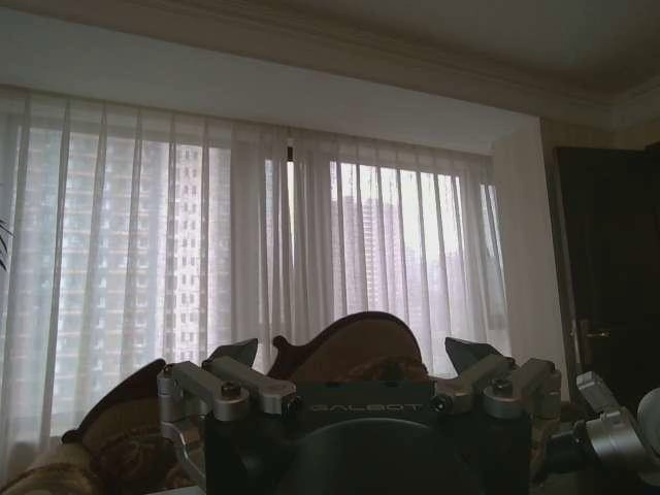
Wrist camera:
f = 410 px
Check: point 641,136 nearer than 20 feet to camera?
yes

Please compare point 135,227 and point 147,407 and say which is nearer to the camera. Answer in a sentence.
It looks like point 147,407 is nearer.

Point 86,420 — depth in feet? Tell me briefly.
5.3 feet or so.

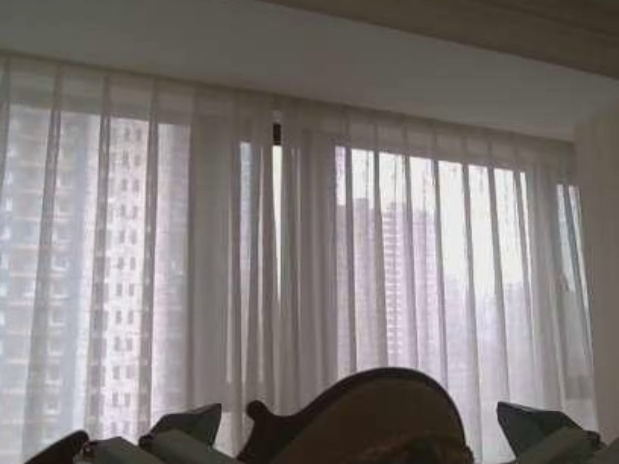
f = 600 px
Check: point 138,59 nearer than 20 feet to camera?
yes

Please compare point 12,252 and point 392,343 and say which is nearer to the camera. Answer in a sentence.
It looks like point 12,252 is nearer.

Point 35,284 — depth in feet? Tell me briefly.
7.7 feet or so.

